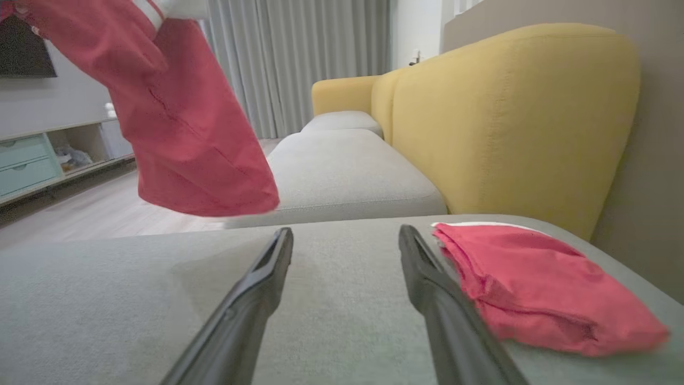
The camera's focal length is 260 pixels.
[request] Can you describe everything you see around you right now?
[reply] I'm looking along a sofa with grey seats and a yellow back, with my two dark gripper fingers at the bottom of the view. A folded red cloth lies on the seat at the right, and another red piece of fabric hangs in the air at the upper left. Behind them are grey curtains, a pale floor and a low cabinet with light green drawers.
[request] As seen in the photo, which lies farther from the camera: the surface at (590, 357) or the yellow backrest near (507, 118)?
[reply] the yellow backrest near (507, 118)
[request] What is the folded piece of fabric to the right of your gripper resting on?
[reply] It is resting on the grey seat of the sofa.
